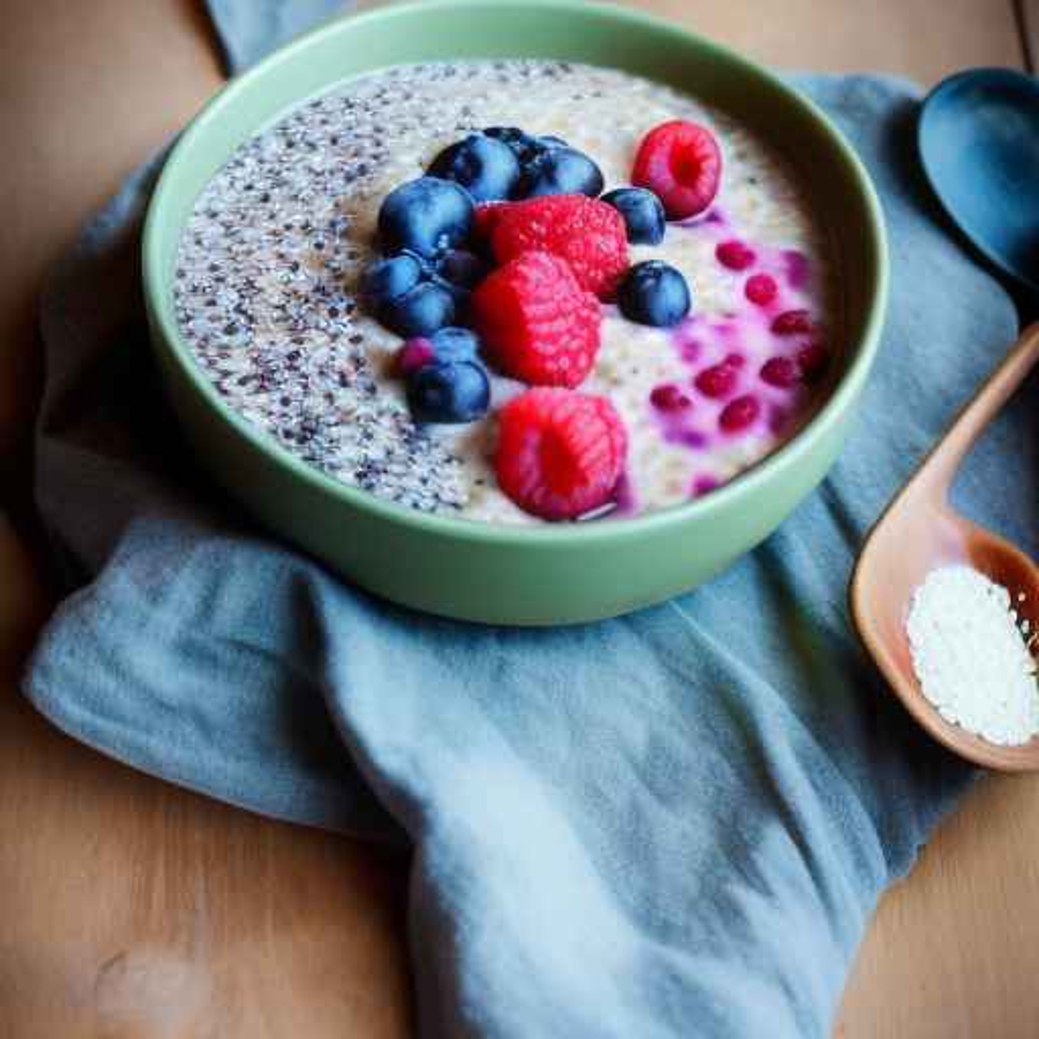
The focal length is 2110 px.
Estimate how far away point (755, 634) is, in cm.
37.3
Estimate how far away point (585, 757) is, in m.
0.355
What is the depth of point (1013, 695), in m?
0.366
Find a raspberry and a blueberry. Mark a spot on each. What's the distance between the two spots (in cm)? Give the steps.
Raspberry: pixel (538, 321), depth: about 34.8 cm
Blueberry: pixel (425, 216), depth: about 36.4 cm
Difference in the image plane: about 2.8 cm
Depth difference = 36.4 - 34.8 = 1.6 cm
Total distance = sqrt(difference in the image plane^2 + depth difference^2) = sqrt(2.8^2 + 1.6^2) = 3.2 cm
